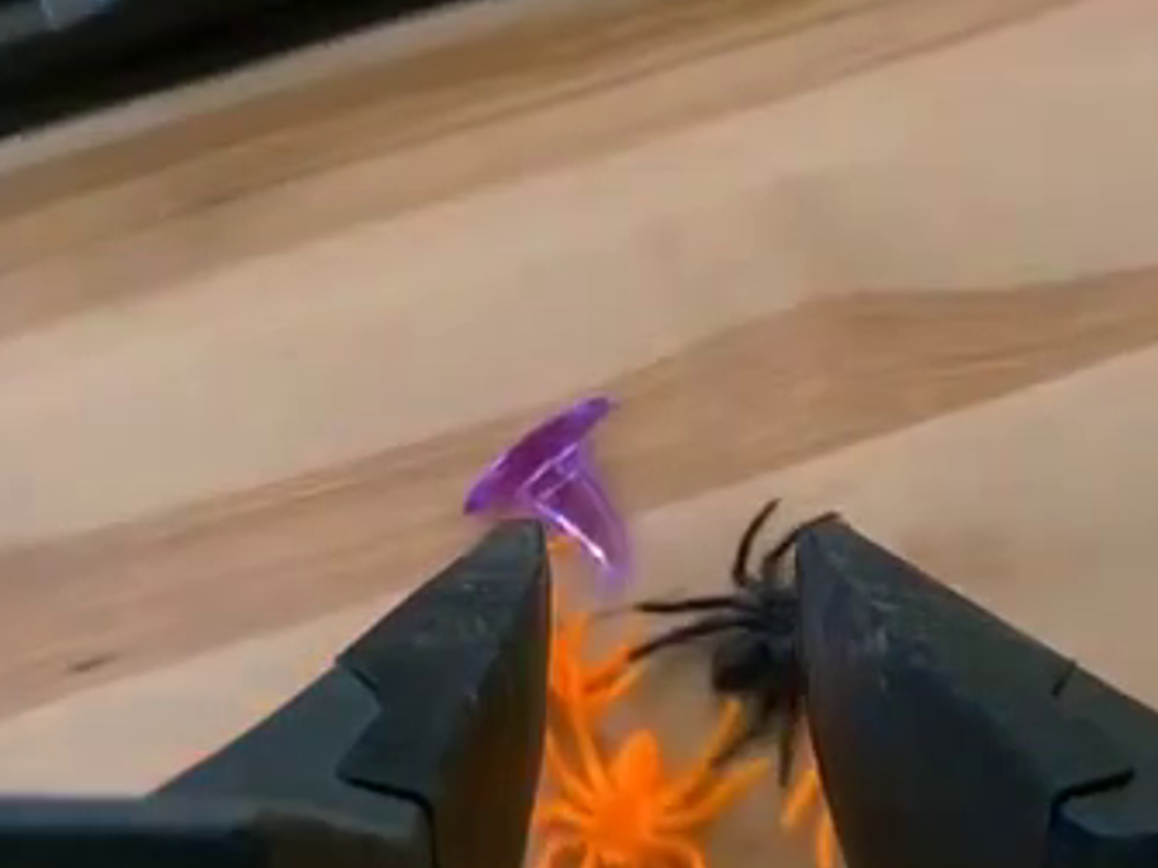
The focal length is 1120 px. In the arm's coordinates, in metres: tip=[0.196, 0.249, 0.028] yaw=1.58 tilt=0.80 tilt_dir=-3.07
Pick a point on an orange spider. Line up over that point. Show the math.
Orange spider: pixel (627, 790)
Spot straight below the gripper: (680, 667)
Error right in the image ≈ -0.007 m
Error up in the image ≈ -0.016 m
Image right, in the arm's axes = (cos(yaw), sin(yaw)) = (cos(1.58), sin(1.58)) = (-0.009, 1.000)
Image up, in the arm's axes = (-sin(yaw), cos(yaw)) = (-1.000, -0.009)
Move = error right × image right + error up × image up = -0.007 × (-0.009, 1.000) + (-0.016) × (-1.000, -0.009) = (0.016, -0.007) m
Target = tip + move = (0.196, 0.249) + (0.016, -0.007) = (0.212, 0.242) m
Length of the move = √(0.016² + (-0.007)²) = 0.017 m
Lined up before the move (within 0.02 m)? 0.017 < 0.02, so yes
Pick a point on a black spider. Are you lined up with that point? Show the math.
Black spider: pixel (755, 631)
Spot straight below the gripper: (680, 667)
Error right in the image ≈ 0.010 m
Error up in the image ≈ 0.004 m
Image right, in the arm's axes = (cos(yaw), sin(yaw)) = (cos(1.58), sin(1.58)) = (-0.009, 1.000)
Image up, in the arm's axes = (-sin(yaw), cos(yaw)) = (-1.000, -0.009)
Move = error right × image right + error up × image up = 0.010 × (-0.009, 1.000) + 0.004 × (-1.000, -0.009) = (-0.004, 0.010) m
Target = tip + move = (0.196, 0.249) + (-0.004, 0.010) = (0.192, 0.259) m
Length of the move = √((-0.004)² + 0.010²) = 0.011 m
Lined up (within 0.02 m)? 0.011 < 0.02, so yes
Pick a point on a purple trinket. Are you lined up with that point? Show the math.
Purple trinket: pixel (547, 475)
Spot straight below the gripper: (680, 667)
Error right in the image ≈ -0.017 m
Error up in the image ≈ 0.026 m
Image right, in the arm's axes = (cos(yaw), sin(yaw)) = (cos(1.58), sin(1.58)) = (-0.009, 1.000)
Image up, in the arm's axes = (-sin(yaw), cos(yaw)) = (-1.000, -0.009)
Move = error right × image right + error up × image up = -0.017 × (-0.009, 1.000) + 0.026 × (-1.000, -0.009) = (-0.026, -0.017) m
Target = tip + move = (0.196, 0.249) + (-0.026, -0.017) = (0.170, 0.232) m
Length of the move = √((-0.026)² + (-0.017)²) = 0.031 m
Lined up (within 0.02 m)? 0.031 ≥ 0.02, so no
